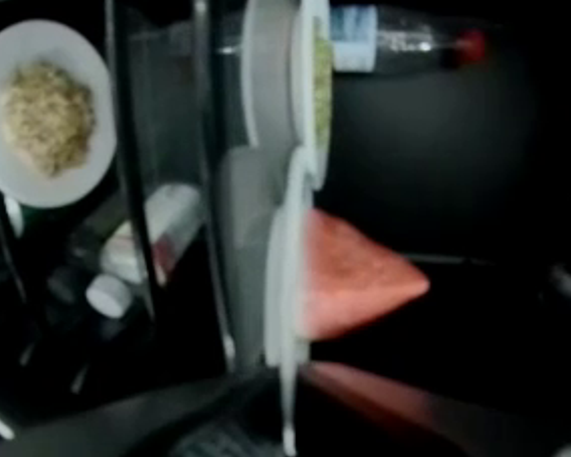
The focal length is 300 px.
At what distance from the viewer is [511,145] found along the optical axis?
11.31 inches

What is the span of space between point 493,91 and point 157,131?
15.41 inches

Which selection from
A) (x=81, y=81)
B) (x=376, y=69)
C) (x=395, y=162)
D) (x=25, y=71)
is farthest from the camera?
(x=395, y=162)

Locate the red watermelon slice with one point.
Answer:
(358, 278)

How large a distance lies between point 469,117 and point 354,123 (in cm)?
12.6

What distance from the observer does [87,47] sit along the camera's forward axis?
22.3 cm

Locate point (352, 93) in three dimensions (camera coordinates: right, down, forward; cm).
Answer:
(7.3, -14.4, 30.2)

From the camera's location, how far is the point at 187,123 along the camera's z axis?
34.5cm

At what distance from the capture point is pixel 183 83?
0.317 m

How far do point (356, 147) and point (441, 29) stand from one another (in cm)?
15.1

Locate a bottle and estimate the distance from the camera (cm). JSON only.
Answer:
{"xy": [393, 39], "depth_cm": 24.7}

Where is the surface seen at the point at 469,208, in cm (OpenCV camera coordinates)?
(21.8, -2.3, 32.6)

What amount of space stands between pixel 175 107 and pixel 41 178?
0.180m

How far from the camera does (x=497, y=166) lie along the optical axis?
300mm

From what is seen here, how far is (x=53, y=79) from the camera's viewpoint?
19.3 centimetres

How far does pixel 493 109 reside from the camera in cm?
27.6

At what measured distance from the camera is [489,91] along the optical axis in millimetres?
269

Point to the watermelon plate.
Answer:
(286, 274)

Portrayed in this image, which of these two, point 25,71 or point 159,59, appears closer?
point 25,71

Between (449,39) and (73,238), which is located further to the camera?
(73,238)
